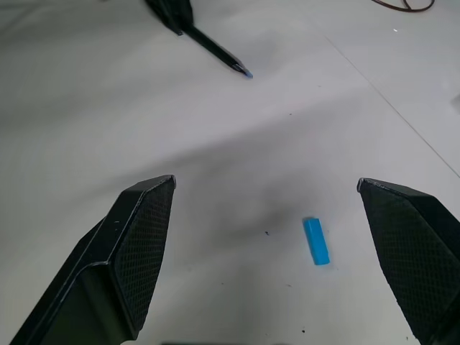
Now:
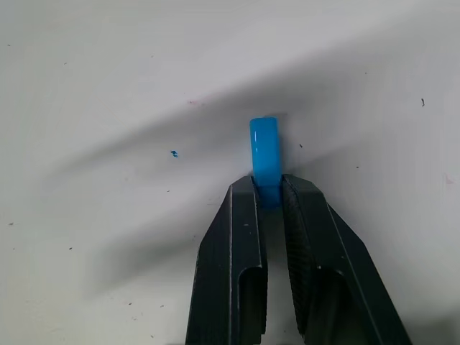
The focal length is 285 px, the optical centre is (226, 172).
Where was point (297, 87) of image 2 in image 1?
[319, 198]
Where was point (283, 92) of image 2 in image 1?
[312, 201]
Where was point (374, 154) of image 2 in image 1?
[359, 236]
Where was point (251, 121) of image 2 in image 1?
[301, 219]
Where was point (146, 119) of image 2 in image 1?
[243, 215]
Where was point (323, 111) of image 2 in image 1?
[333, 212]
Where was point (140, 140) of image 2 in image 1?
[242, 227]
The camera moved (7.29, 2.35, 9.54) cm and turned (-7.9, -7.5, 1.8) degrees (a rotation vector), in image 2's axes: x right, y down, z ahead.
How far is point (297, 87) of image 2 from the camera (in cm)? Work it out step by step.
Match in image 1: (319, 198)
Lens distortion: small
With the camera's turn undone = (319, 198) rotated by (7.9, 7.5, -1.8) degrees = (362, 155)
Parallax in y = 155 − 87 = 68 px
Pixels from centre = 155 − 172 = -17 px
Depth = (focal length × move down − pixels from centre × move ahead) ÷ parallax = (285 × 2.35 − (-17) × 9.54) ÷ 68 = (669.75 − (-162.18)) ÷ 68 = 831.93 ÷ 68 = 12.2 cm
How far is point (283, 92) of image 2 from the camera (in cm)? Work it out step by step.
Match in image 1: (312, 201)
Lens distortion: small
With the camera's turn undone = (312, 201) rotated by (7.9, 7.5, -1.8) degrees = (355, 159)
Parallax in x = 355 − 283 = 72 px
Pixels from centre = 355 − 226 = 129 px
Depth = (focal length × move right − pixels from centre × move ahead) ÷ parallax = (285 × 7.29 − 129 × 9.54) ÷ 72 = (2077.65 − 1230.66) ÷ 72 = 846.99 ÷ 72 = 11.8 cm
